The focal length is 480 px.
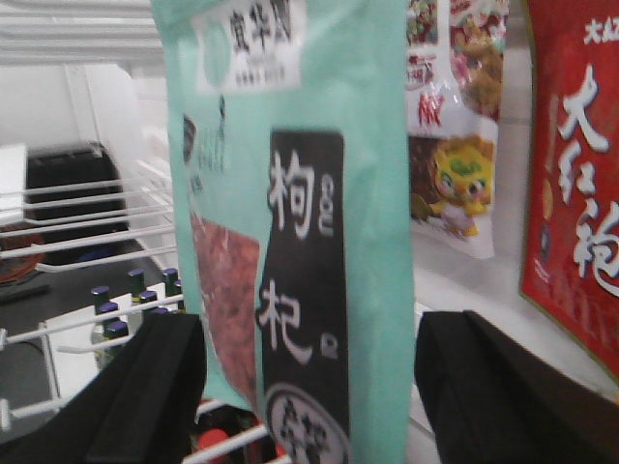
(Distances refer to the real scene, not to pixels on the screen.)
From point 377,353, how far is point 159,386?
5.1 centimetres

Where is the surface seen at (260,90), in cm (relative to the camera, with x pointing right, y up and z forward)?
(-1.3, 3.6, 13.4)

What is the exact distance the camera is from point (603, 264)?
0.820 feet

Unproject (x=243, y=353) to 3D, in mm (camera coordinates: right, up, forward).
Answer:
(-21, -44, 157)

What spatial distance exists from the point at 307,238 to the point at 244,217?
0.03 meters

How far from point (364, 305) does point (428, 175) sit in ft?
0.85

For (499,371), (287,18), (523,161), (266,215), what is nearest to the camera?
(499,371)

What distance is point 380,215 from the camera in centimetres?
10.4

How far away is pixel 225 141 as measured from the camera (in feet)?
0.51

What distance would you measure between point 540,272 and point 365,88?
27.6cm

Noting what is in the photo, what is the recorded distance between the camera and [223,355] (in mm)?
171

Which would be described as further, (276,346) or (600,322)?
(600,322)

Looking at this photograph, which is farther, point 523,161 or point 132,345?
point 523,161

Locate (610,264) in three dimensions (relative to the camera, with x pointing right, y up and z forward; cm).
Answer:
(15.3, -2.2, 24.4)

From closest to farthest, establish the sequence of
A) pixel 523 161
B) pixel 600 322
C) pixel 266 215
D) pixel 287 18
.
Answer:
pixel 287 18
pixel 266 215
pixel 600 322
pixel 523 161

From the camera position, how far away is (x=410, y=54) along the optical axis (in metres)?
0.35

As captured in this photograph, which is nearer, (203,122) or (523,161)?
(203,122)

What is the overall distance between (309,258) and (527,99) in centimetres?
26.6

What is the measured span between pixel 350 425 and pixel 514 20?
0.30 meters

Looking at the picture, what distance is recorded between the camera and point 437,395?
0.314ft

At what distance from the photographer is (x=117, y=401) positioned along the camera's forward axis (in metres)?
0.08

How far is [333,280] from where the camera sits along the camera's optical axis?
0.391 feet

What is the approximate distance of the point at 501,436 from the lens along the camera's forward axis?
76 mm
